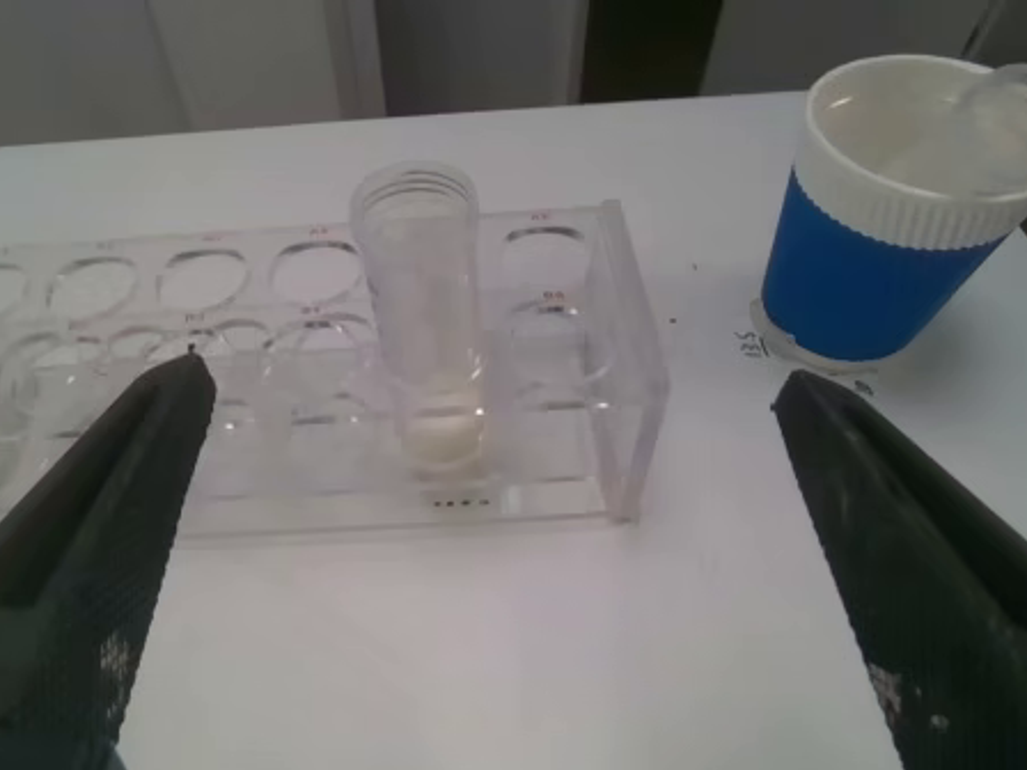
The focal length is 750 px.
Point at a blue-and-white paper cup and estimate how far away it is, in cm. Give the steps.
Position in the image: (888, 232)
Edge pixels: (885, 356), (959, 63)
Size in the image = sqrt((959 - 885)^2 + (356 - 63)^2) = 302 px
True size ≈ 9.8 cm
Depth = focal length * true size / size in the image = 750 * 9.8 / 302 = 24.3 cm
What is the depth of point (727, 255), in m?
0.321
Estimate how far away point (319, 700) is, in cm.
22.1
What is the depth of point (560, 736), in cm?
21.2
